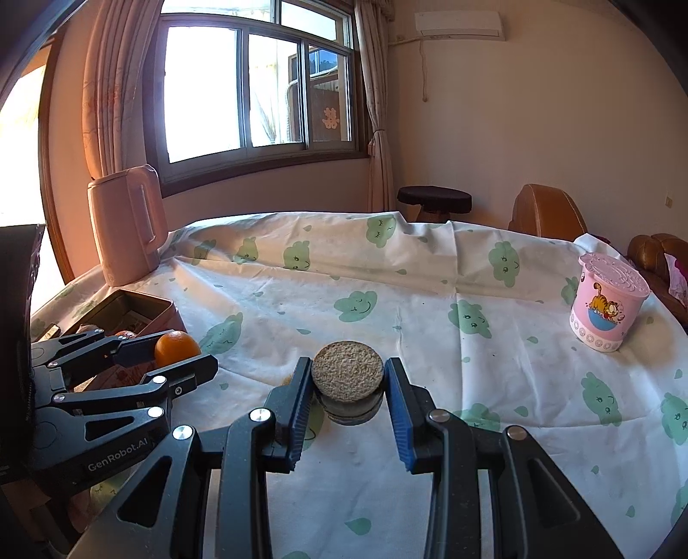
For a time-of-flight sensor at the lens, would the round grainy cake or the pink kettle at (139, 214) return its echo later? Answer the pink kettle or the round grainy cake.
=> the pink kettle
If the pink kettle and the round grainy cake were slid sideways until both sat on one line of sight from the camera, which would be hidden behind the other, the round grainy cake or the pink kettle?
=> the pink kettle
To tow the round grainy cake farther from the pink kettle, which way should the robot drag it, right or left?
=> right
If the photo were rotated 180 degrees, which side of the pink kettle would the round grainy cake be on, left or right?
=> left
